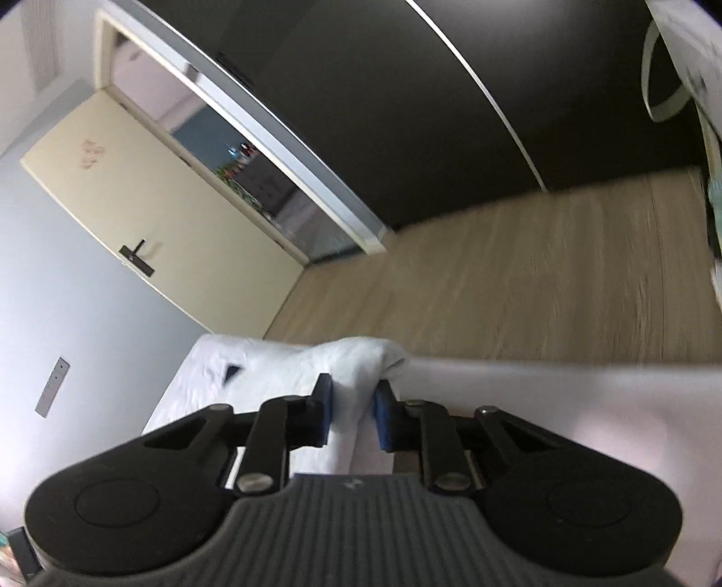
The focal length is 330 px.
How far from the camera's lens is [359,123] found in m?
1.226

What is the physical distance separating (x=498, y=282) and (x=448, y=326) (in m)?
0.223

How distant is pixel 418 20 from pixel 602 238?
2.823ft

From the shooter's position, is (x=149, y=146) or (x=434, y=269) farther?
(x=149, y=146)

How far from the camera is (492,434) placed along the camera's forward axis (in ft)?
0.247

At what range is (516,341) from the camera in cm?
85.8

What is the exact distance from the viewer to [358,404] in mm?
119

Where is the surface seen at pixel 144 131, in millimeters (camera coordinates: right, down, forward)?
(-1406, -1166, 1714)

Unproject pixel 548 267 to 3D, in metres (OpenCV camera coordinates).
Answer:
(0.597, -0.118, 0.911)

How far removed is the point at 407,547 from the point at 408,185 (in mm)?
1502

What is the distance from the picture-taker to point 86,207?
150.2 cm

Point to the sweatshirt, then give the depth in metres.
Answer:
(357, 361), 0.126 metres

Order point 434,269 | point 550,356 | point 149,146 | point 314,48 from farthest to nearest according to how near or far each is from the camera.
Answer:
point 149,146 > point 434,269 > point 314,48 > point 550,356

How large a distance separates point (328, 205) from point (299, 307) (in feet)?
2.298

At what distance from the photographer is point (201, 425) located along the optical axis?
0.080m

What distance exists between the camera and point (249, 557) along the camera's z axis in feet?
0.125

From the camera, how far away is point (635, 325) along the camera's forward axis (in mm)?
599
